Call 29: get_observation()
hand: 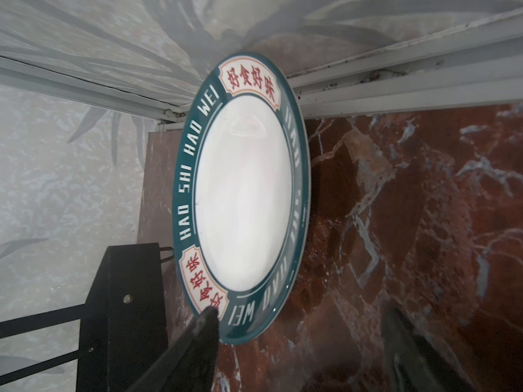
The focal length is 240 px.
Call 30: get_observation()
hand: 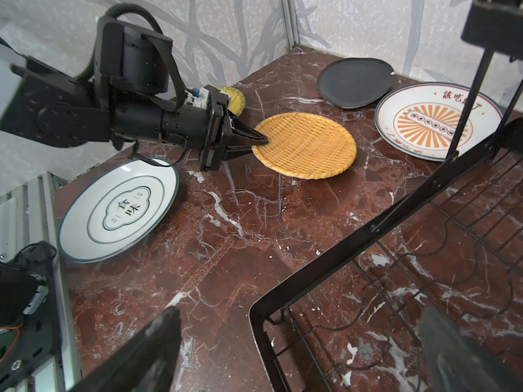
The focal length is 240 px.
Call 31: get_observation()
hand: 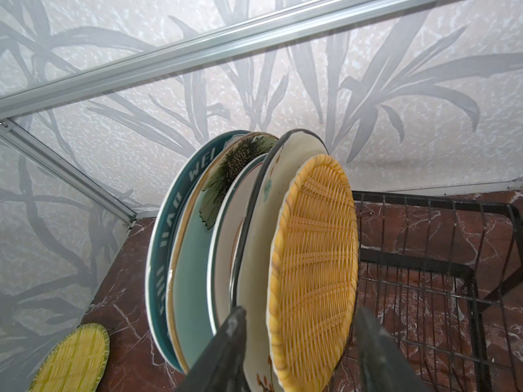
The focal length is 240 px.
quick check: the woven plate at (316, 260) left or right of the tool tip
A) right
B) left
A
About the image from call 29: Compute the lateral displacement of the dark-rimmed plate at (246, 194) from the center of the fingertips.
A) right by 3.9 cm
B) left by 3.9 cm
B
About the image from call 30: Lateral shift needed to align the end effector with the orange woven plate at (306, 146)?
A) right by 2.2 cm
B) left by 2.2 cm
A
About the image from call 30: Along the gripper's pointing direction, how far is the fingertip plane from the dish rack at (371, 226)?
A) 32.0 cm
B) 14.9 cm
B
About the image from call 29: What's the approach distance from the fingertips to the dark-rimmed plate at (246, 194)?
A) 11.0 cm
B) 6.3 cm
A
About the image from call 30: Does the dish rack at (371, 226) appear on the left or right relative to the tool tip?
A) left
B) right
B
